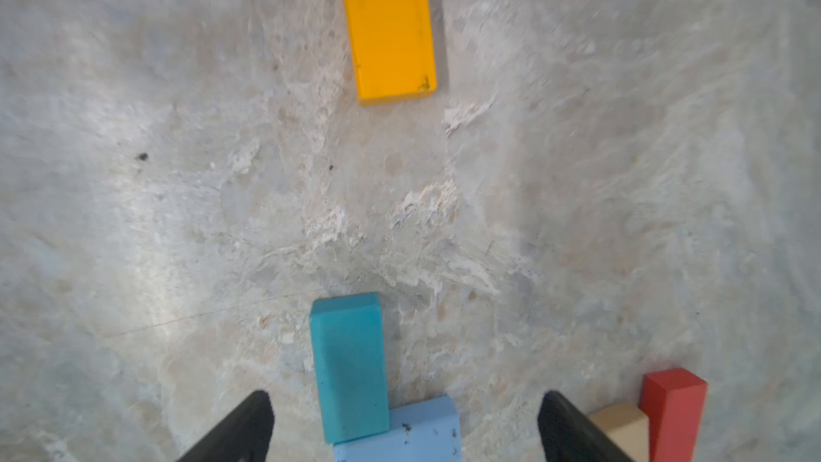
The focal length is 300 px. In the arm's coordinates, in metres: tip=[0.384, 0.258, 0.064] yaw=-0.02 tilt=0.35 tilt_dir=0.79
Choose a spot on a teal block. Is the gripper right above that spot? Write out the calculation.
Teal block: pixel (347, 367)
Spot straight below the gripper: (386, 331)
Gap right in the picture ≈ -0.018 m
Gap up in the picture ≈ -0.005 m
Picture right, in the arm's axes = (cos(yaw), sin(yaw)) = (cos(-0.02), sin(-0.02)) = (1.000, -0.020)
Picture up, in the arm's axes = (-sin(yaw), cos(yaw)) = (0.020, 1.000)
Move = gap right × picture right + gap up × picture up = -0.018 × (1.000, -0.020) + (-0.005) × (0.020, 1.000) = (-0.018, -0.005) m
Goal = tip + move = (0.384, 0.258) + (-0.018, -0.005) = (0.366, 0.253) m
Length of the move = √((-0.018)² + (-0.005)²) = 0.019 m
Lined up (within 0.02 m)? 0.019 < 0.02, so yes
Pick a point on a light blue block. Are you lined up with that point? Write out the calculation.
Light blue block: pixel (401, 448)
Spot straight below the gripper: (386, 331)
Gap right in the picture ≈ 0.005 m
Gap up in the picture ≈ -0.048 m
Picture right, in the arm's axes = (cos(yaw), sin(yaw)) = (cos(-0.02), sin(-0.02)) = (1.000, -0.020)
Picture up, in the arm's axes = (-sin(yaw), cos(yaw)) = (0.020, 1.000)
Move = gap right × picture right + gap up × picture up = 0.005 × (1.000, -0.020) + (-0.048) × (0.020, 1.000) = (0.004, -0.048) m
Goal = tip + move = (0.384, 0.258) + (0.004, -0.048) = (0.388, 0.210) m
Length of the move = √(0.004² + (-0.048)²) = 0.048 m
Lined up (within 0.02 m)? 0.048 ≥ 0.02, so no
